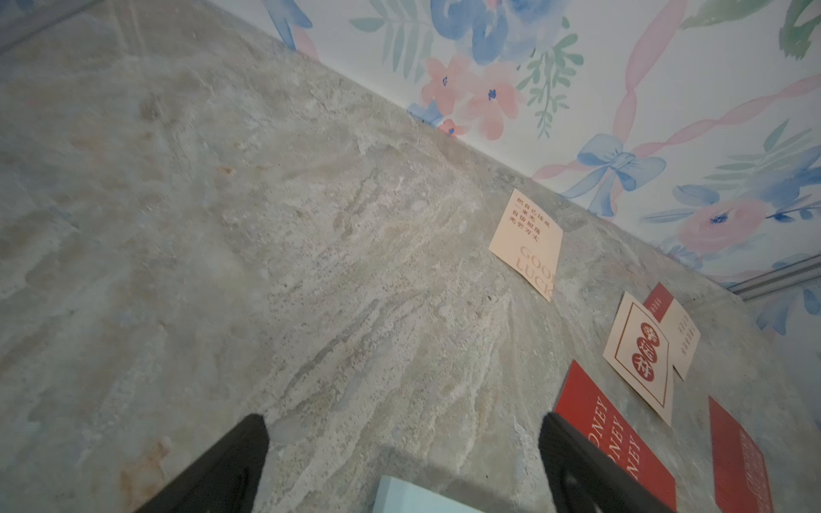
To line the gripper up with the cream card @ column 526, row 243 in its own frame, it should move 6.0 inches to the right and 2.2 inches down.
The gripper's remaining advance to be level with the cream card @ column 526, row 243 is 10.6 inches.
